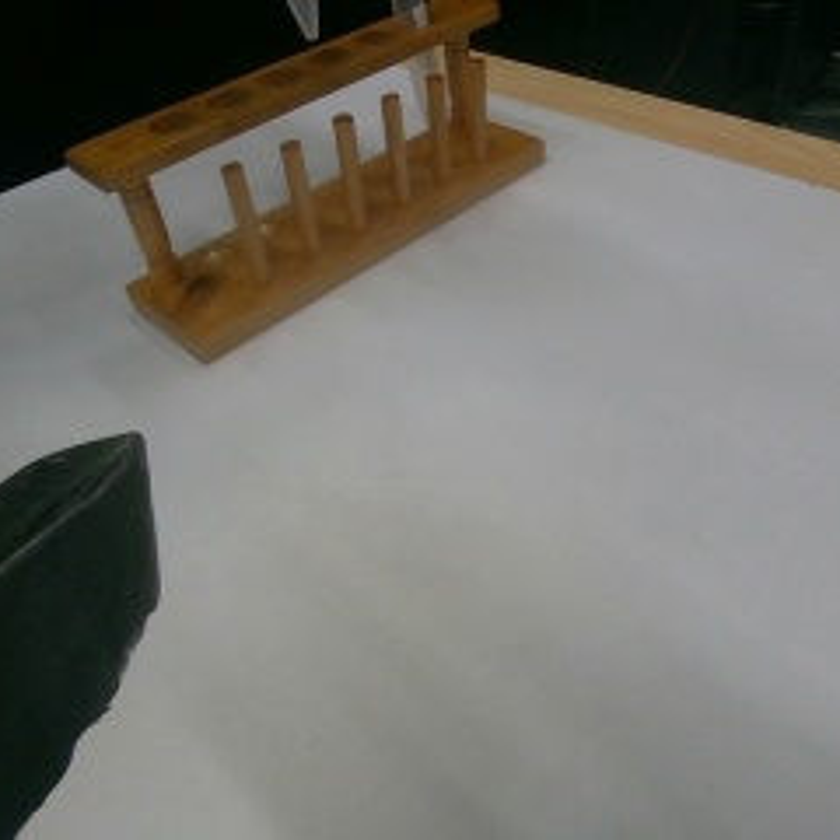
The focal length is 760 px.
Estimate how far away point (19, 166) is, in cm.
68.6
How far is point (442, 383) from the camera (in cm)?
32.5
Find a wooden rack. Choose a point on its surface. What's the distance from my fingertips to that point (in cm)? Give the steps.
Where the fingertips would meet: at (506, 463), depth ≈ 11.2 cm
Wooden rack: at (222, 288), depth ≈ 36.1 cm
Forward = object depth - fingertip depth = 36.1 - 11.2 = 24.9 cm
Right of the fingertips ≈ -11.5 cm
Down from the fingertips ≈ -6.8 cm
Distance = sqrt(forward^2 + right^2 + down^2) = sqrt(24.9^2 + (-11.5)^2 + (-6.8)^2) = 28.3 cm
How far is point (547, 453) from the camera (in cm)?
29.2
